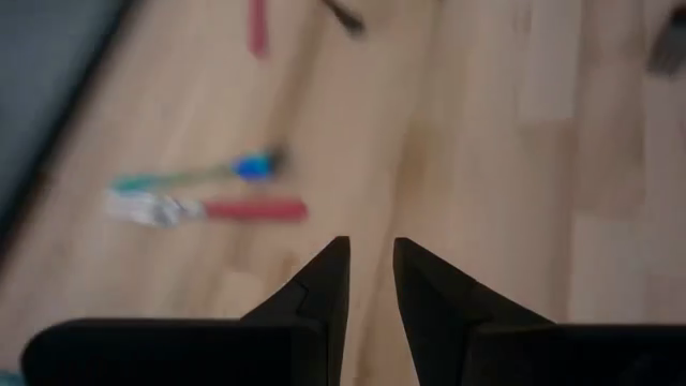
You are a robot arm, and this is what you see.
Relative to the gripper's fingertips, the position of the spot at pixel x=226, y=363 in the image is lower.
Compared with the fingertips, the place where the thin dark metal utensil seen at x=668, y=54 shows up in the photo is higher.
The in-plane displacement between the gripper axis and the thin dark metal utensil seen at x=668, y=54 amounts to 26.8 cm right and 6.9 cm up.
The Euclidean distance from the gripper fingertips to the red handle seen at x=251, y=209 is 22.6 cm.
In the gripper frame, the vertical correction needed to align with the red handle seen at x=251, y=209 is 6.3 cm down.
